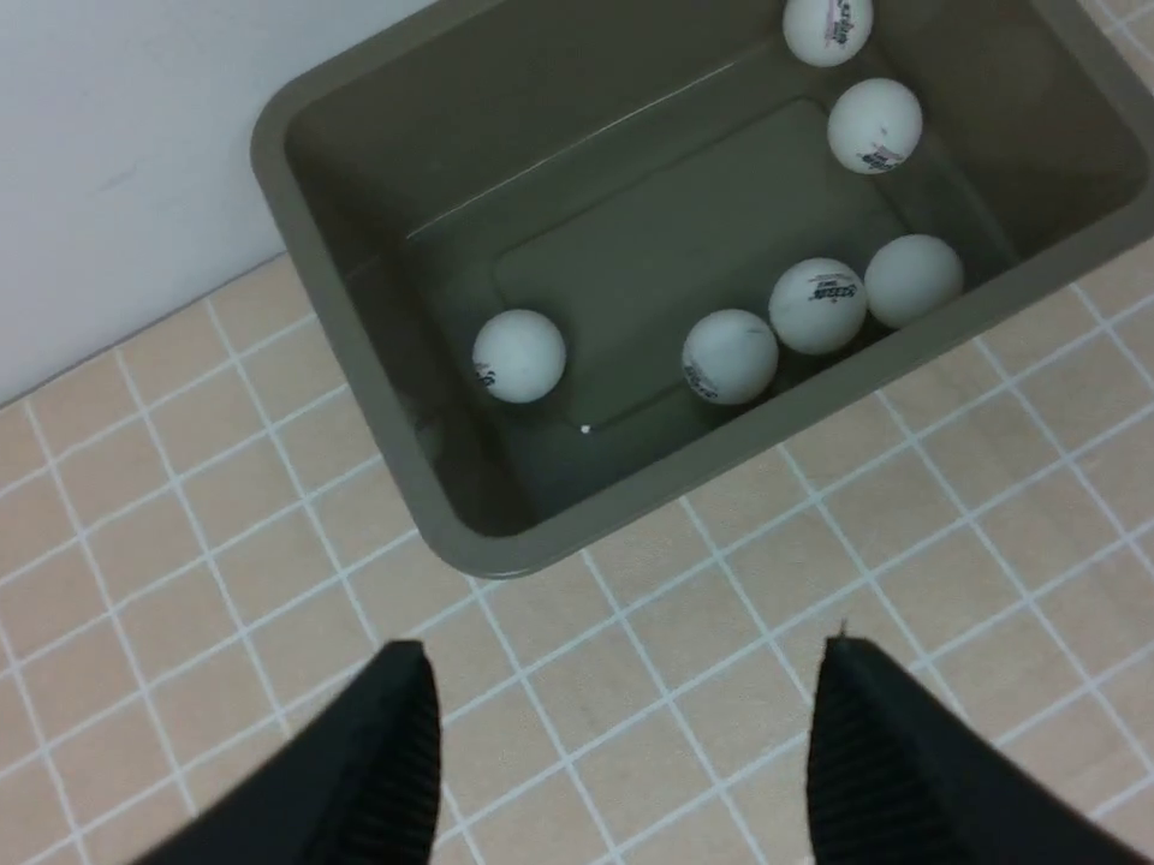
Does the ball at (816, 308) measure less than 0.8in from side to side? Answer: no
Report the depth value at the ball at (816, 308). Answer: ~17.4in
